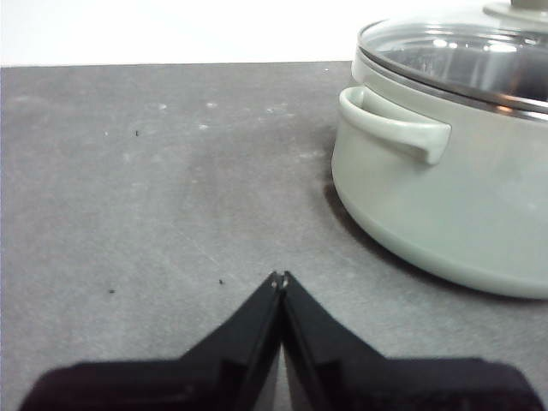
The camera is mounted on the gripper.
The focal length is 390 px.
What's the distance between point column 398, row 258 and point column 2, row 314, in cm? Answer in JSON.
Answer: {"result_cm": 27.5}
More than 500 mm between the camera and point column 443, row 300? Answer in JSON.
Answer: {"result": false}
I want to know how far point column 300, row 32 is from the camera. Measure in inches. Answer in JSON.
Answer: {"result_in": 28.3}
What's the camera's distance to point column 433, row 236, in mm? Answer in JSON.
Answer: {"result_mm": 249}
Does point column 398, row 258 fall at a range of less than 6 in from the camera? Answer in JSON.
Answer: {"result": false}
